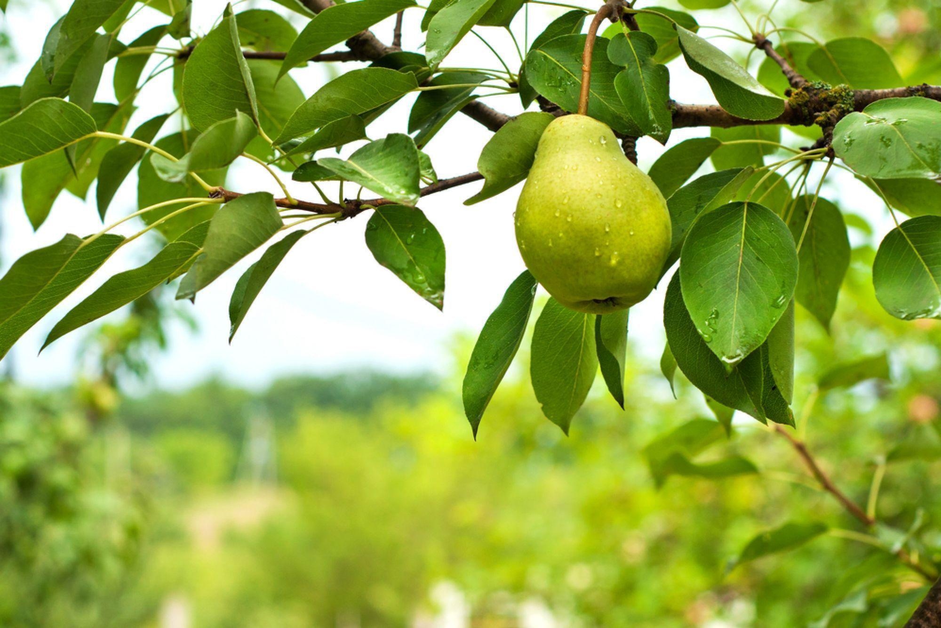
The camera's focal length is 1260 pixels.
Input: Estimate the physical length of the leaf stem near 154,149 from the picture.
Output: ~6.6 cm
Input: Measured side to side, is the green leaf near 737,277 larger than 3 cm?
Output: yes
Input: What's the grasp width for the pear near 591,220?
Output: ~6.9 cm
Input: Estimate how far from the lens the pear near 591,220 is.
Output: ~56.1 cm
